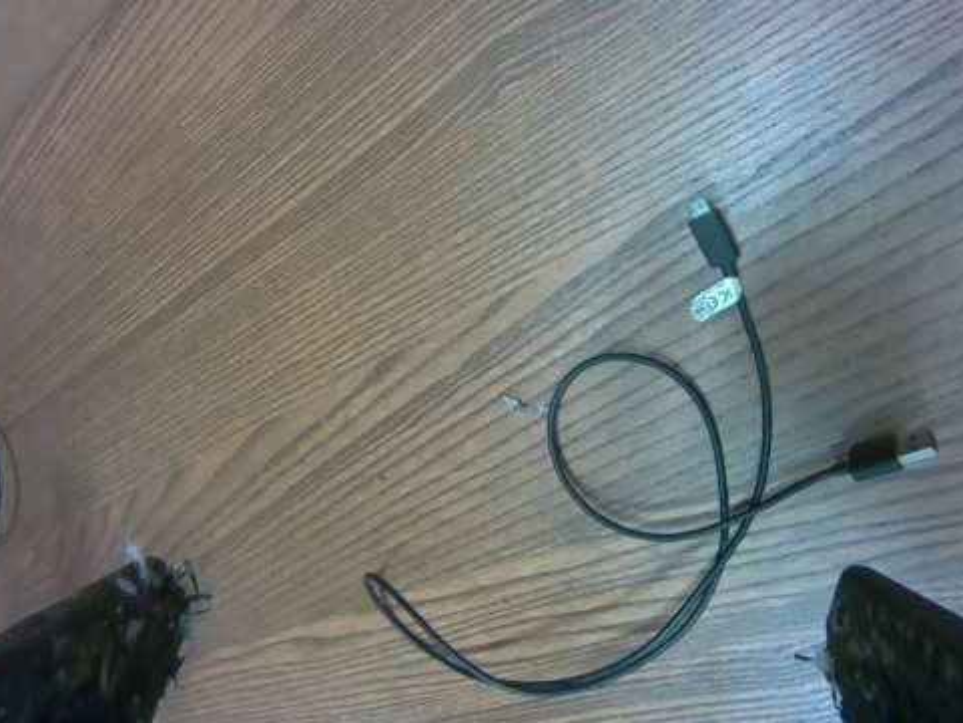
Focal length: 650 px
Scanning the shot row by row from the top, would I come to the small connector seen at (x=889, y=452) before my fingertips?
Yes.
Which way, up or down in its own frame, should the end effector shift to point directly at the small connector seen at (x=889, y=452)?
In gripper coordinates, pointing straight at the small connector seen at (x=889, y=452) requires the gripper to move down.
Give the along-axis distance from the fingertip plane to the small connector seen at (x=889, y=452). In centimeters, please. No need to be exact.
Around 14cm to go.
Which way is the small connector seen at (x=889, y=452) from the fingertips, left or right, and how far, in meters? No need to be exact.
0.14m to the right to line up with the small connector seen at (x=889, y=452).
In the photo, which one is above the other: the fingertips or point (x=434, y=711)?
In the photo, the fingertips are above point (x=434, y=711).
